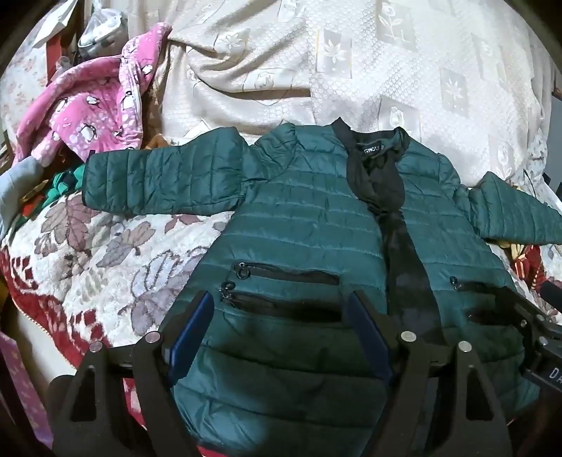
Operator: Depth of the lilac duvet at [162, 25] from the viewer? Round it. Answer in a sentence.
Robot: I can't find the lilac duvet in this picture.
Operator: What's the z-distance of the spot at [361, 309] from the camera? Round it. Answer in a sentence.
Robot: It's 4 inches away.
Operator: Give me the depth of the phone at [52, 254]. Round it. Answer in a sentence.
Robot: I'd need a view that shows the phone, and this one doesn't.
Operator: Not the pixel distance, the real one: how far is the spot at [429, 121] from the spot at [363, 355]? Round it. Answer in a sentence.
Robot: I'd say 20 inches.
Operator: need distance the leaf-patterned bedspread at [105, 253] to the spot at [229, 193]
Round it. Tell me briefly.
Robot: Roughly 10 inches.
